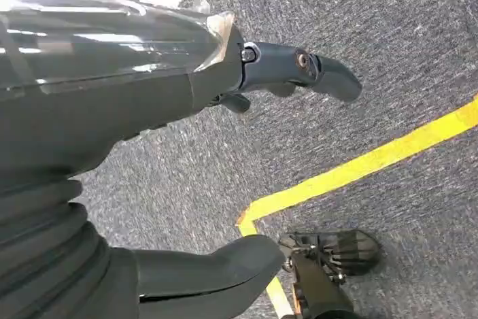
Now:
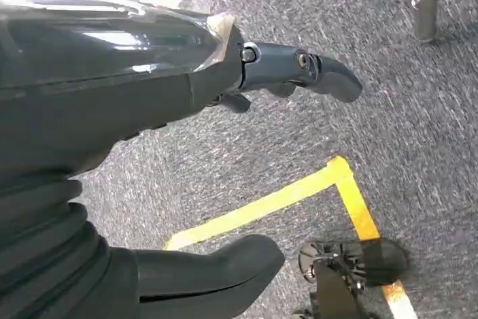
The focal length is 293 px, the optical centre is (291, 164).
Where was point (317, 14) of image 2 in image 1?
out of view
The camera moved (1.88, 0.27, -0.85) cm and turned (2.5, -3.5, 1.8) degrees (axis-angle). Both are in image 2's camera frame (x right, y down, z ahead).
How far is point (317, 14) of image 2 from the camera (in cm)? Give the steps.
Match in image 1: out of view, so can't triangulate
Depth by eye ≈ 13.4 cm
